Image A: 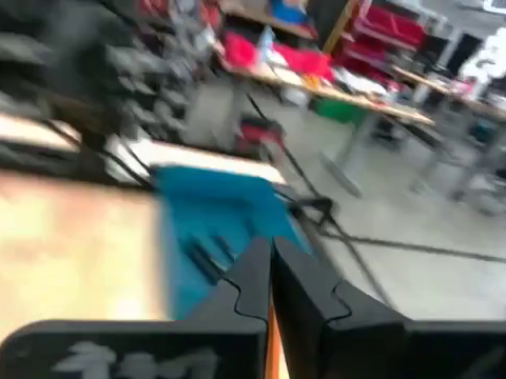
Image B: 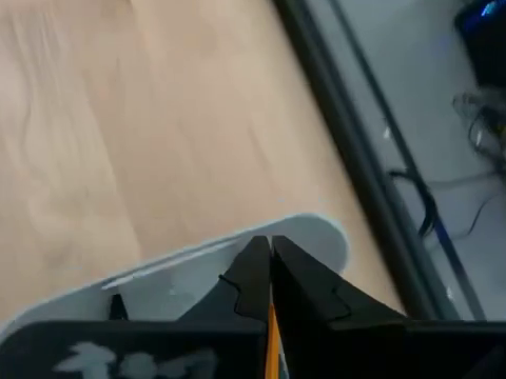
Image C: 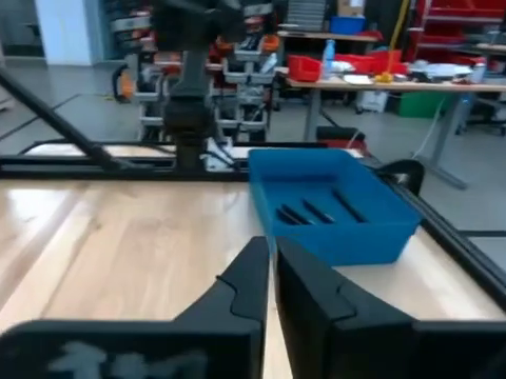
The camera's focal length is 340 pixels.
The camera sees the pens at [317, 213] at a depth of 1.7ft.
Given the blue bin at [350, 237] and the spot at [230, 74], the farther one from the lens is the spot at [230, 74].
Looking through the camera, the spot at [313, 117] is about 8.3ft away.
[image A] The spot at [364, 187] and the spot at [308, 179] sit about 1.9ft from each other.
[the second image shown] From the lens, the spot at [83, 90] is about 0.6ft away.
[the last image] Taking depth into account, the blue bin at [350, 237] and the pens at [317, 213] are 0.4ft apart.
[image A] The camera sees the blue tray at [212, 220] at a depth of 1.8ft.
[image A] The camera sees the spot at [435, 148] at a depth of 10.8ft.
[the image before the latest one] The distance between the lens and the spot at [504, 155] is 6.1ft.
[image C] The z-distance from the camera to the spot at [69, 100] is 12.0ft.
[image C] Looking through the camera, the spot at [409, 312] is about 1.2ft away.
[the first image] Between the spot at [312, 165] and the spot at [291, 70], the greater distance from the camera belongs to the spot at [312, 165].
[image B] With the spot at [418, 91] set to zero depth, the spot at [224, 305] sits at -5.4ft.
